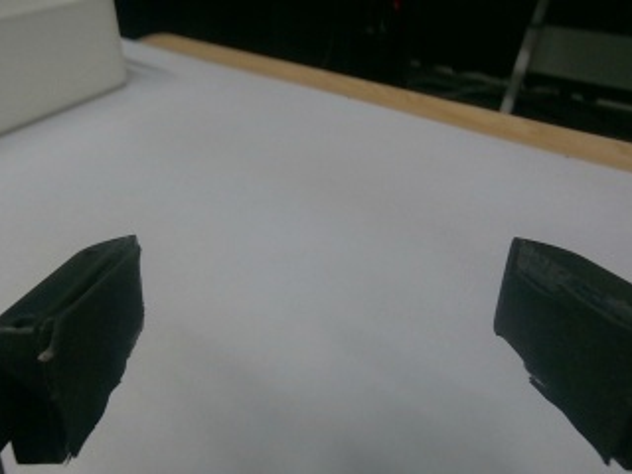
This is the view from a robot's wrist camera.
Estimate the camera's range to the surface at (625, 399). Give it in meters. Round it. 0.07 meters.
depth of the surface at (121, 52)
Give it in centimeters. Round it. 43 centimeters.
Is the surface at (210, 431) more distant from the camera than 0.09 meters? Yes.
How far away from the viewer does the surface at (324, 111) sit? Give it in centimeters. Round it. 42 centimeters.
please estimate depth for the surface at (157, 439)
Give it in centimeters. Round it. 18 centimeters.
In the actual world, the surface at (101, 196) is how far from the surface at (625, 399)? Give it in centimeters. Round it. 32 centimeters.
